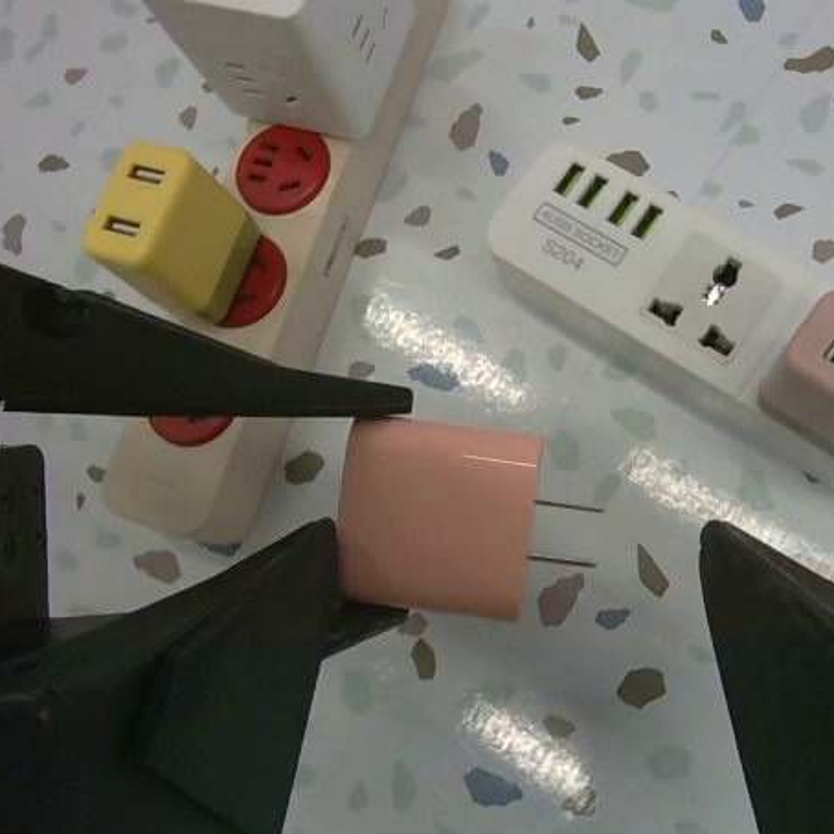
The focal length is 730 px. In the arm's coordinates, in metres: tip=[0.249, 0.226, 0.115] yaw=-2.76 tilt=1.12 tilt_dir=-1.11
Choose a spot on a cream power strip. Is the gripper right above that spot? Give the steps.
Cream power strip: pixel (783, 357)
Where the gripper would land: (514, 538)
Error right in the image ≈ 0.062 m
Error up in the image ≈ 0.047 m
Image right, in the arm's axes = (cos(yaw), sin(yaw)) = (cos(-2.76), sin(-2.76)) = (-0.928, -0.372)
Image up, in the arm's axes = (-sin(yaw), cos(yaw)) = (0.372, -0.928)
Move = error right × image right + error up × image up = 0.062 × (-0.928, -0.372) + 0.047 × (0.372, -0.928) = (-0.040, -0.067) m
Target = tip + move = (0.249, 0.226) + (-0.040, -0.067) = (0.209, 0.159) m
Length of the move = √((-0.040)² + (-0.067)²) = 0.078 m
Lined up (within 0.02 m)? 0.078 ≥ 0.02, so no
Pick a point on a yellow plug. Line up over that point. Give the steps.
Yellow plug: pixel (169, 230)
Where the gripper would land: (514, 538)
Error right in the image ≈ -0.109 m
Error up in the image ≈ 0.098 m
Image right, in the arm's axes = (cos(yaw), sin(yaw)) = (cos(-2.76), sin(-2.76)) = (-0.928, -0.372)
Image up, in the arm's axes = (-sin(yaw), cos(yaw)) = (0.372, -0.928)
Move = error right × image right + error up × image up = -0.109 × (-0.928, -0.372) + 0.098 × (0.372, -0.928) = (0.138, -0.050) m
Target = tip + move = (0.249, 0.226) + (0.138, -0.050) = (0.387, 0.176) m
Length of the move = √(0.138² + (-0.050)²) = 0.147 m
Already lined up (within 0.02 m)? 0.147 ≥ 0.02, so no
